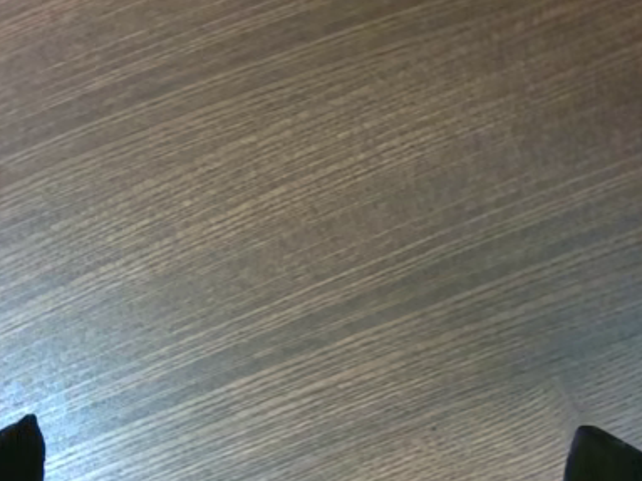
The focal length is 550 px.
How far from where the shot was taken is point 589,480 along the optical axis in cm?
8.8

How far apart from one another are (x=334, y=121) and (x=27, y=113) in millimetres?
141

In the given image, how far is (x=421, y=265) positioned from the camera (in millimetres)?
226

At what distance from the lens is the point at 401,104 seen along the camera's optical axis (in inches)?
9.32

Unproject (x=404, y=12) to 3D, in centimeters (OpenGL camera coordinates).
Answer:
(3.7, 10.0, -24.3)

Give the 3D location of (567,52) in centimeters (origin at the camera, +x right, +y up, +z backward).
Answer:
(10.5, 8.0, -23.6)

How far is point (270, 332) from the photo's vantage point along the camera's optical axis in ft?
0.740

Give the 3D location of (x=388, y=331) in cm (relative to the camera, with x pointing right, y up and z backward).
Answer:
(2.7, -3.7, -22.3)

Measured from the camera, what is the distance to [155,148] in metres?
0.240

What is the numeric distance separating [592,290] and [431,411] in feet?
0.266

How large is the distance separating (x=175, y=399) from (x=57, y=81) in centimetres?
15.4

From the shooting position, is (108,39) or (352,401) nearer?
(352,401)

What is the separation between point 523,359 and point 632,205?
7.8 cm

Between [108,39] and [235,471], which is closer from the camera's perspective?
[235,471]

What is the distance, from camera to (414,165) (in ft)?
0.763

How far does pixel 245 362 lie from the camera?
0.224 m

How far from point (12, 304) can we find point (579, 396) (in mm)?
241

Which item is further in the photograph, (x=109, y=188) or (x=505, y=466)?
(x=109, y=188)

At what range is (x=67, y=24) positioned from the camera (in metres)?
0.250

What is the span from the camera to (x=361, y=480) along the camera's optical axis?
215 mm

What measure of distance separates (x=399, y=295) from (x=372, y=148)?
0.064m
